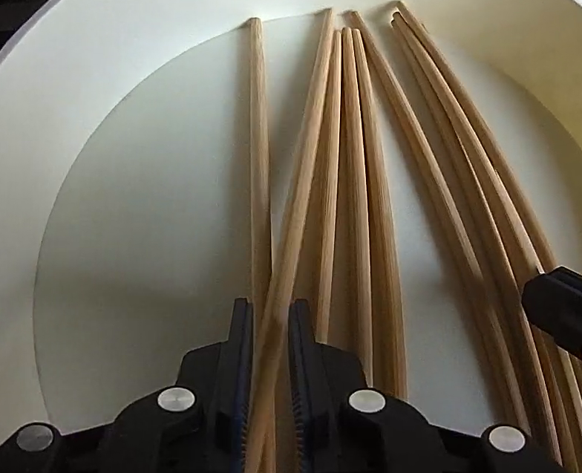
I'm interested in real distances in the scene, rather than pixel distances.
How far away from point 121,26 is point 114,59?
13 mm

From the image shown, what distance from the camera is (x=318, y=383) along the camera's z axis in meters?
0.091

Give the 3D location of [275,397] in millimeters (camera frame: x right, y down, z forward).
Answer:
(-4, 49, 133)

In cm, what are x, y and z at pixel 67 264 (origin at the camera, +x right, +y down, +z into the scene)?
(-7.4, 1.1, 13.9)

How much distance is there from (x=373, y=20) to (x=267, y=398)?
171mm

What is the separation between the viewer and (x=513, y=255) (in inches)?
6.31

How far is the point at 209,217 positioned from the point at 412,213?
74 mm

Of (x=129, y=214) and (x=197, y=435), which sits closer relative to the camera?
(x=197, y=435)

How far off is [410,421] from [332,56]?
153 millimetres

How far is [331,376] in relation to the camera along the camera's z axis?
94 mm

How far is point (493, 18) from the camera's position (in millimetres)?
185

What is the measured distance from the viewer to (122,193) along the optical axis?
0.493 ft

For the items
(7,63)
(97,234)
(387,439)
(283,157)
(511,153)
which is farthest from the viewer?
(511,153)

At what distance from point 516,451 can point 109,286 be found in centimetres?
12.4

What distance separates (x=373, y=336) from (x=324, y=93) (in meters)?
0.093

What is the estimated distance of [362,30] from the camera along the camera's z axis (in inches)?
7.54

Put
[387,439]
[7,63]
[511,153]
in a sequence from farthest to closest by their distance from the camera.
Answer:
[511,153], [7,63], [387,439]

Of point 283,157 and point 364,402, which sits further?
point 283,157

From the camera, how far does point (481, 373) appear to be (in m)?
0.150

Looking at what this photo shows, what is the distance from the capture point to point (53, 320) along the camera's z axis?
13.2 centimetres

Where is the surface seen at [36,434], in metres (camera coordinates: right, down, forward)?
(-0.044, 0.036, 0.066)

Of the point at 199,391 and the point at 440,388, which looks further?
the point at 440,388

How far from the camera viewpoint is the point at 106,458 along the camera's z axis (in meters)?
0.063
